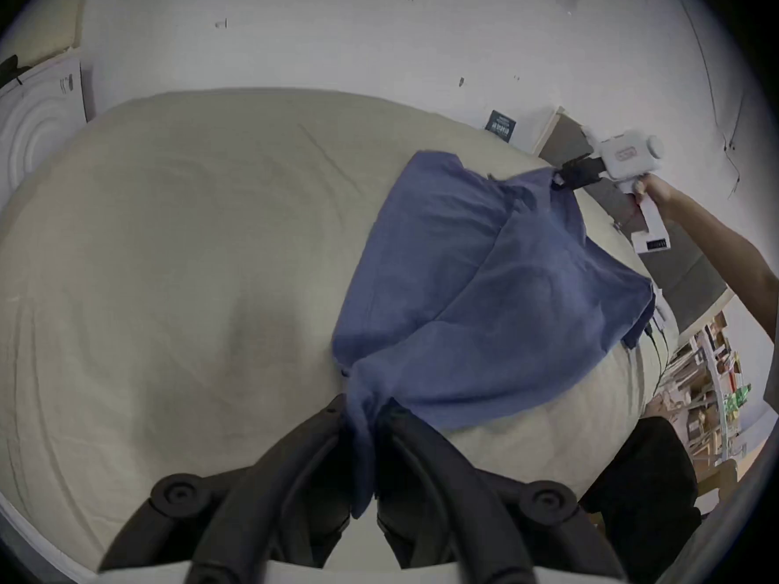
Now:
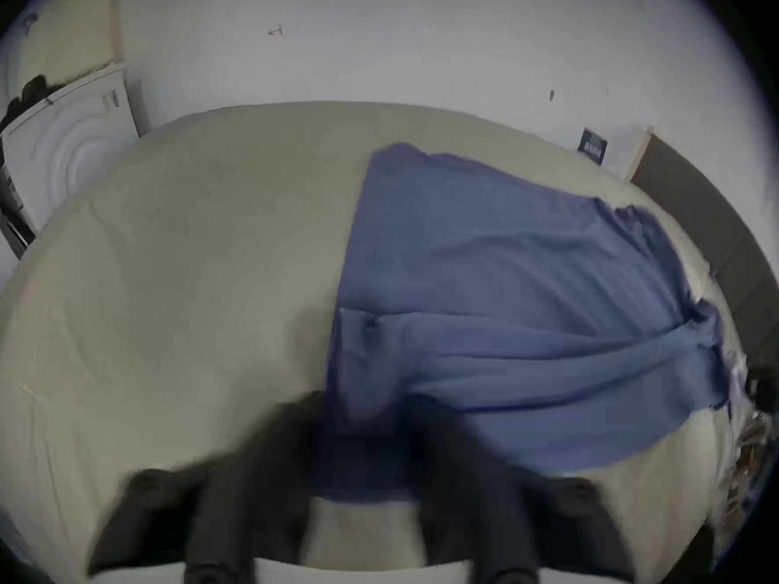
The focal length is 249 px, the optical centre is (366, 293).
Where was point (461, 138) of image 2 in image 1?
[363, 115]
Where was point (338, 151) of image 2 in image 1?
[264, 124]
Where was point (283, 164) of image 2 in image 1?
[224, 132]
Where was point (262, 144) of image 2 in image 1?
[207, 120]
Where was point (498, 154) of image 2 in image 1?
[391, 125]
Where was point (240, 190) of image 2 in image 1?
[196, 147]
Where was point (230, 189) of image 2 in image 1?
[188, 147]
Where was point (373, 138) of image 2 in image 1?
[291, 115]
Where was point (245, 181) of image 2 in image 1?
[199, 142]
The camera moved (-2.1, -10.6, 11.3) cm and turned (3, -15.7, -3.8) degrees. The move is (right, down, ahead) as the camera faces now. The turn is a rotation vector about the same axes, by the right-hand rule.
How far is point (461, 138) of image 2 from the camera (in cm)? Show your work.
In image 1: (363, 115)
Lens distortion: too large to triangulate
Depth ≈ 39.9 cm
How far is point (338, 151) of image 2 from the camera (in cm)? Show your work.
In image 1: (264, 124)
Lens distortion: too large to triangulate
Depth ≈ 29.5 cm
